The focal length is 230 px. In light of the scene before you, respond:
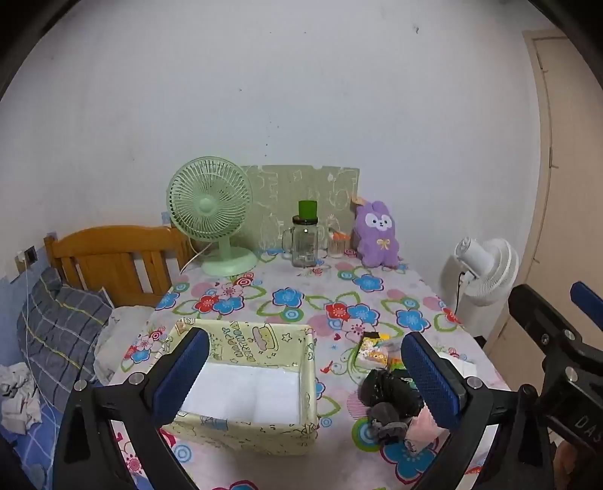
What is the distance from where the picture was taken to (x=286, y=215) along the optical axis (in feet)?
2.46

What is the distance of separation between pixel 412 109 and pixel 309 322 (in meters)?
0.76

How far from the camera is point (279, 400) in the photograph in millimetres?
283

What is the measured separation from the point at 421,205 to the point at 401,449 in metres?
0.78

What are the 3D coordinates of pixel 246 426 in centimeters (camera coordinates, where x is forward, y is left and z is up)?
(17.0, 5.3, -15.0)

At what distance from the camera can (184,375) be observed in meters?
0.08

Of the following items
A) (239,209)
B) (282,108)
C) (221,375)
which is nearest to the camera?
(221,375)

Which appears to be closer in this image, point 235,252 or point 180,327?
point 180,327

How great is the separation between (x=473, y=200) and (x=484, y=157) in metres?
0.21

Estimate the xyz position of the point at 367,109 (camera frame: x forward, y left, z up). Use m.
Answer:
(0.610, -0.205, 0.497)

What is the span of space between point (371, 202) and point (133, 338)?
2.732ft

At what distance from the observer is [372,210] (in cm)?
71.2

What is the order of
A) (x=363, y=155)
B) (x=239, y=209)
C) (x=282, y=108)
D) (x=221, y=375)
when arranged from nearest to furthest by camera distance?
(x=221, y=375) → (x=239, y=209) → (x=282, y=108) → (x=363, y=155)

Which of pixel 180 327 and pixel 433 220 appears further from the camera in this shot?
pixel 433 220

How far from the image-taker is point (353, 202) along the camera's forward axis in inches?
29.23

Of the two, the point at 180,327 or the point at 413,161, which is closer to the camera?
the point at 180,327

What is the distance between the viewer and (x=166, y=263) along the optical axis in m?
0.77

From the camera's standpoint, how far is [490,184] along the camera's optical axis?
73.6 cm

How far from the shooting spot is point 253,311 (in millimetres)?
484

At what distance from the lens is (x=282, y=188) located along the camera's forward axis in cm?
71.3

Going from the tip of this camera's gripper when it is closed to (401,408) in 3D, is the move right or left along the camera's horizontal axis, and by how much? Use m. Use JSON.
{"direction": "right", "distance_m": 0.120}

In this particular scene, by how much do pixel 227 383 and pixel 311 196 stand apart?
1.971ft

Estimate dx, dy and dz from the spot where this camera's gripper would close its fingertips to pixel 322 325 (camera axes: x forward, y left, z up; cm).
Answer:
(31.8, -3.8, -8.8)

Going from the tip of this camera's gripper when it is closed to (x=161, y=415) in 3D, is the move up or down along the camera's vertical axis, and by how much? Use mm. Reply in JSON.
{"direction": "down", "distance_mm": 19}

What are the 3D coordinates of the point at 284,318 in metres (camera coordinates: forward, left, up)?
(0.465, 0.040, -0.113)

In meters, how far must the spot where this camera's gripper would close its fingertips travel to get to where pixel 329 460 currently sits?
0.22

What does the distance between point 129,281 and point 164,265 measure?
0.21 m
